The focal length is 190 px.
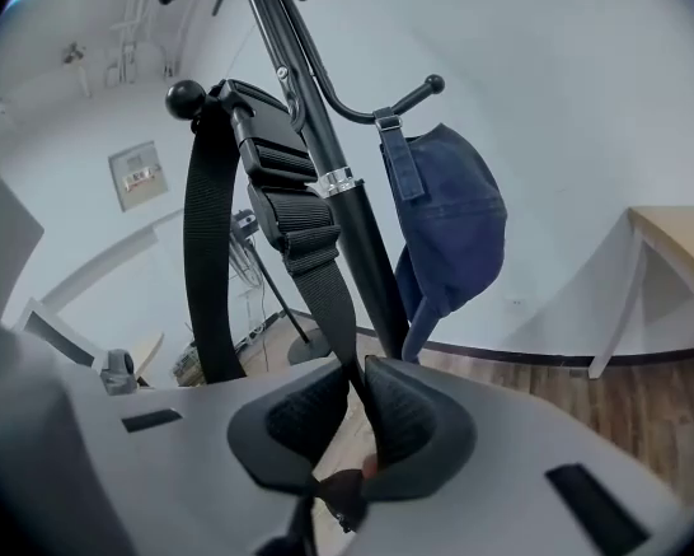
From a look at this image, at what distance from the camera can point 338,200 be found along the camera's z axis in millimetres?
162

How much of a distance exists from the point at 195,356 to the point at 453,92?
2567mm

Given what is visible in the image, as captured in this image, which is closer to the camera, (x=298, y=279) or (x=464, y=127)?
(x=298, y=279)

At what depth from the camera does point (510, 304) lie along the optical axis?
0.664m

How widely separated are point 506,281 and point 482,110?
621 millimetres

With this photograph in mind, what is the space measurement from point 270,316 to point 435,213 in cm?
246.6

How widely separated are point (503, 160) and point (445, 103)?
0.858ft

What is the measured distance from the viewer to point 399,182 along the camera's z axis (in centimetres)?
13.8

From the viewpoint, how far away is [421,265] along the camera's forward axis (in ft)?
0.542

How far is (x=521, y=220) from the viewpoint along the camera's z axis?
1.608 feet

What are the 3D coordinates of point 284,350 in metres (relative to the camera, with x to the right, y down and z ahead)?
(-0.643, 0.747, 1.894)

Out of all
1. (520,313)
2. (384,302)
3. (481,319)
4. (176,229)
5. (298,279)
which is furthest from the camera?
(176,229)

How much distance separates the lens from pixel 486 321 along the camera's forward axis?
0.776 m

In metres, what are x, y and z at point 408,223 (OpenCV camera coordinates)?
(0.052, -0.046, 0.153)

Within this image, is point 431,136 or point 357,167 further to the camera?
point 357,167

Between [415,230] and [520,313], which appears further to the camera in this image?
[520,313]

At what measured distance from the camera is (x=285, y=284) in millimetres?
1919

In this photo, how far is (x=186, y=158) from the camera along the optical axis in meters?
1.398

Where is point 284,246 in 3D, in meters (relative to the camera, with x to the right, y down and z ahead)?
(-0.031, -0.015, 0.090)

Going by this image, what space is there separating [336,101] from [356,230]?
5.13 inches

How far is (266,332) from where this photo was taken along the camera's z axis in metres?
2.245

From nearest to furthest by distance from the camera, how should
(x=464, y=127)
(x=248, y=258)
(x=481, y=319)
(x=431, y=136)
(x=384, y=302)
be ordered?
1. (x=431, y=136)
2. (x=384, y=302)
3. (x=464, y=127)
4. (x=481, y=319)
5. (x=248, y=258)

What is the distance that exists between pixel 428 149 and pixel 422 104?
597 millimetres
